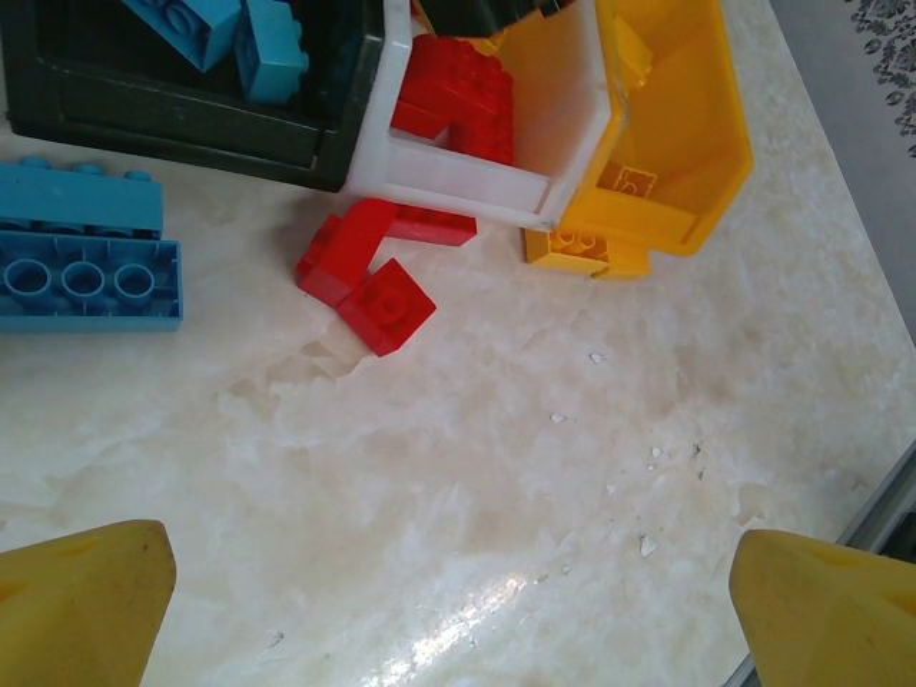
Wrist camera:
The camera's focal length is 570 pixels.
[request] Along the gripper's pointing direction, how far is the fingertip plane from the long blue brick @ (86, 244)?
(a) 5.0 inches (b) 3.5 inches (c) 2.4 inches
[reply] a
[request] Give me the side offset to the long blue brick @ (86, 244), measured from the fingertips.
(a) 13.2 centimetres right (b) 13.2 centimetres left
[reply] b
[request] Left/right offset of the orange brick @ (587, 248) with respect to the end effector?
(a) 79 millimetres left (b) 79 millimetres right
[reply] b
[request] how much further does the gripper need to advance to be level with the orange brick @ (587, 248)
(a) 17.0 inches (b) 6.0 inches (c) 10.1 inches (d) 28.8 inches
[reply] c
